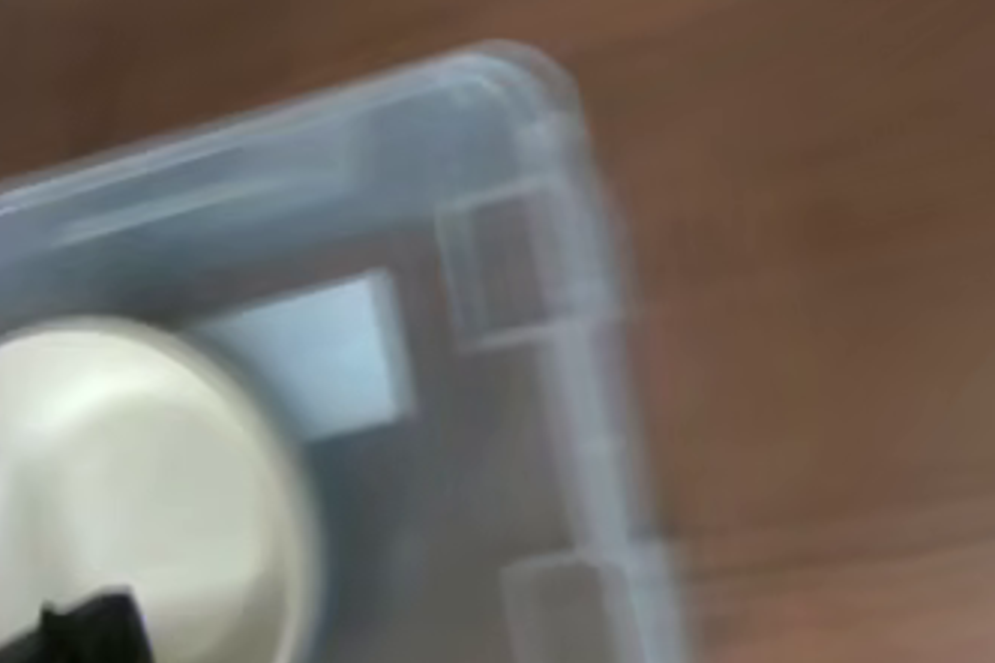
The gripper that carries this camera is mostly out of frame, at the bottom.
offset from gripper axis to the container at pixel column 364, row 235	0.13 m to the left; 0.11 m down.
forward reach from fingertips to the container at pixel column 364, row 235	0.37 m.
